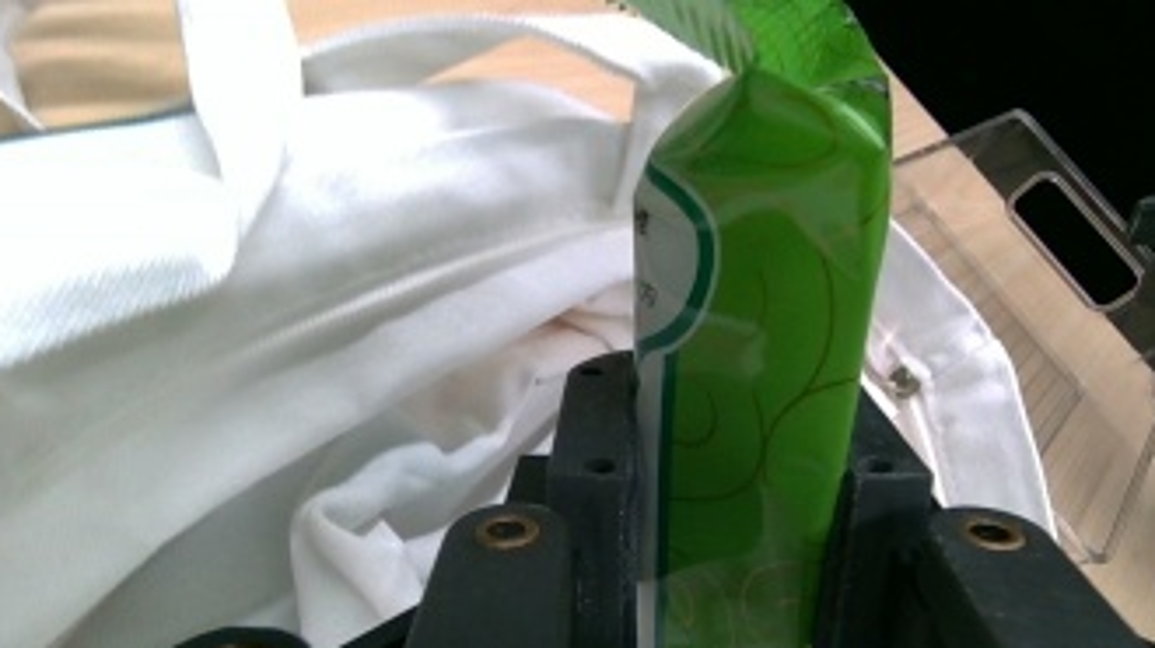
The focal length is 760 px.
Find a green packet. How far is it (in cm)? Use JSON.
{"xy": [764, 187], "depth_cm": 6.9}
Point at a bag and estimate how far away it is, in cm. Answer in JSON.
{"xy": [271, 292], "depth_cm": 15.2}
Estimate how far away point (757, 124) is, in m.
0.07
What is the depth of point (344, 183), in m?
0.16
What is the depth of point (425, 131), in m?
0.18
